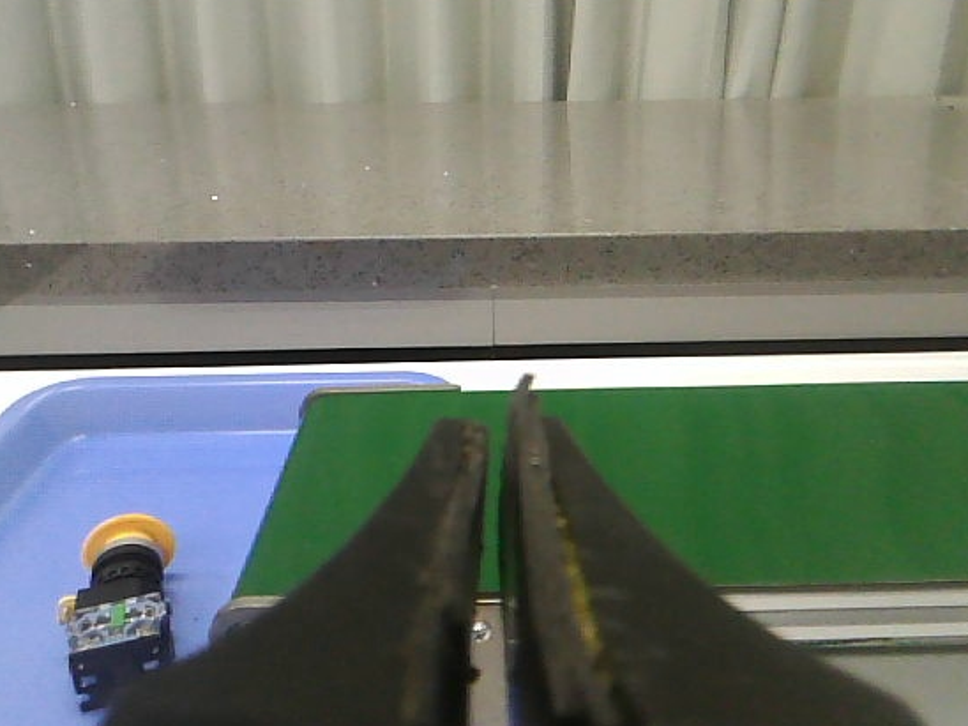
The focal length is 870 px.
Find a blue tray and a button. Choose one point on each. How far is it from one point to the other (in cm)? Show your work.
Blue tray: at (41, 474), depth ≈ 49.2 cm
Button: at (117, 597), depth ≈ 35.5 cm
Offset in the image plane ≈ 10.4 cm
Depth offset = 49.2 - 35.5 = 13.7 cm
Total distance = √(offset in the image plane² + depth offset²) = √(10.4² + 13.7²) = 17.2 cm
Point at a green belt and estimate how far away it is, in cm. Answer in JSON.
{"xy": [783, 474], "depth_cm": 36.7}
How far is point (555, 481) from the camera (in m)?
0.090
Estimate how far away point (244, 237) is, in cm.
59.6
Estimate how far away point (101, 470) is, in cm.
49.6
